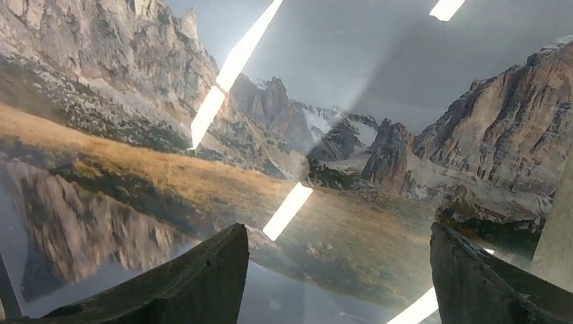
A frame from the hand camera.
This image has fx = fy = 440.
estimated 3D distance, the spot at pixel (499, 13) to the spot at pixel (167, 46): 121 mm
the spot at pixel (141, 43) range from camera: 180 mm
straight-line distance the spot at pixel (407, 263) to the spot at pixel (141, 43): 134 mm
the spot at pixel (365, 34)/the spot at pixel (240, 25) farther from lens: the spot at pixel (240, 25)
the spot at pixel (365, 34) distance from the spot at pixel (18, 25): 162 mm
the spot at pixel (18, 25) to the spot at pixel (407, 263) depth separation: 50 mm
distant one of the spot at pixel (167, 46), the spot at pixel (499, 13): the spot at pixel (167, 46)
